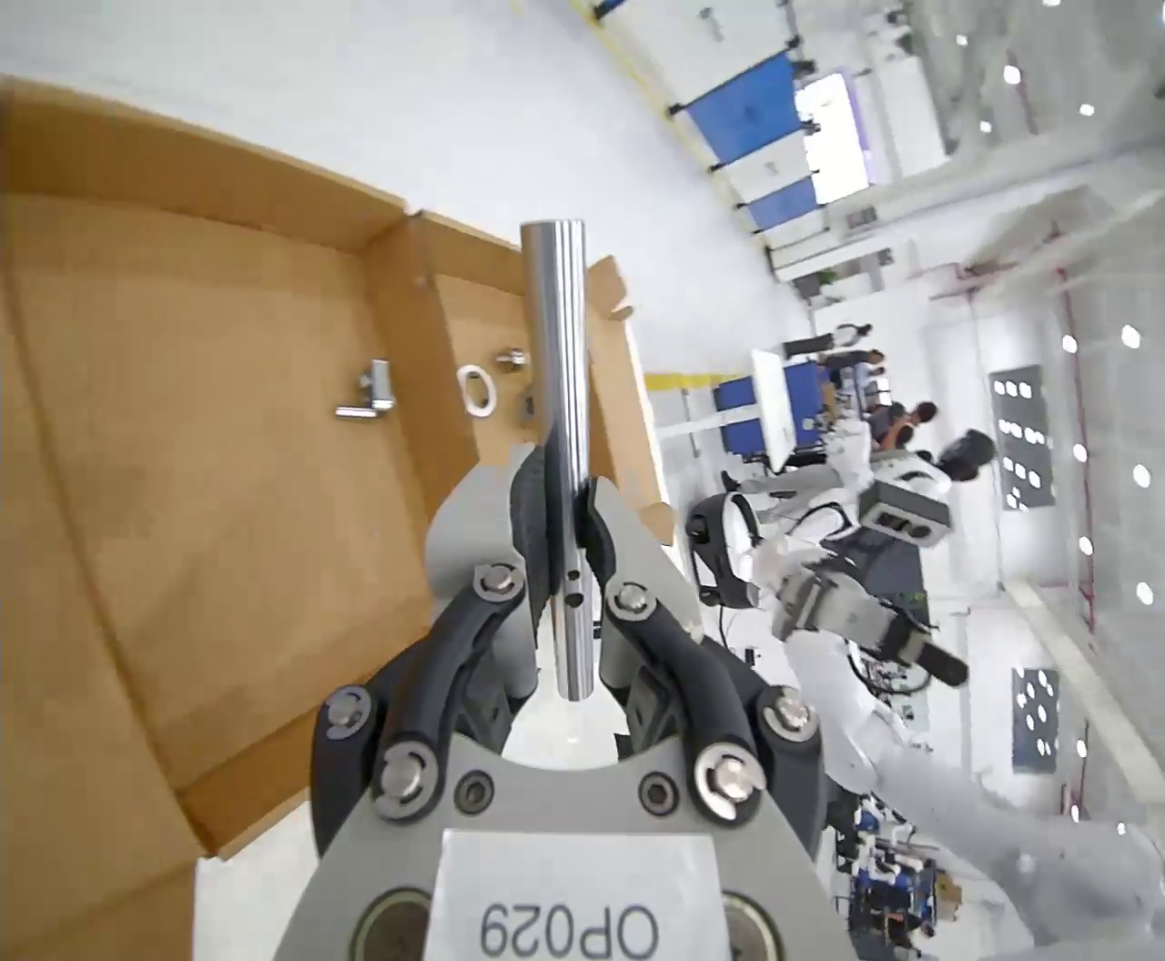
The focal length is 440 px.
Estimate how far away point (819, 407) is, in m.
2.996
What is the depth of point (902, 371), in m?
5.903
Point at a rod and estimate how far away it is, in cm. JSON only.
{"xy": [552, 245], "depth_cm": 10.0}
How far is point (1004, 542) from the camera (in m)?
5.370
